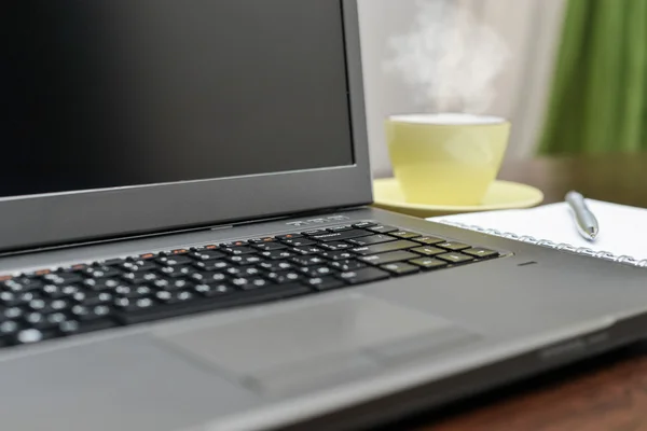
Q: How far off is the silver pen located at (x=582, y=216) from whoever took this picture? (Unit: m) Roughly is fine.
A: It's about 0.82 meters away.
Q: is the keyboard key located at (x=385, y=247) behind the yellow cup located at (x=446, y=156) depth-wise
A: Nope
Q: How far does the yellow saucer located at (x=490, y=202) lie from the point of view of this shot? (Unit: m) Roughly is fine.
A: Approximately 0.94 meters.
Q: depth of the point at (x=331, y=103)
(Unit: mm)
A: Depth: 811 millimeters.
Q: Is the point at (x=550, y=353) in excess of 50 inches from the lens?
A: Nope
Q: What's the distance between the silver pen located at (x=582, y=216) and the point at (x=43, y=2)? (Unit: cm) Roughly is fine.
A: Close to 40 centimeters.
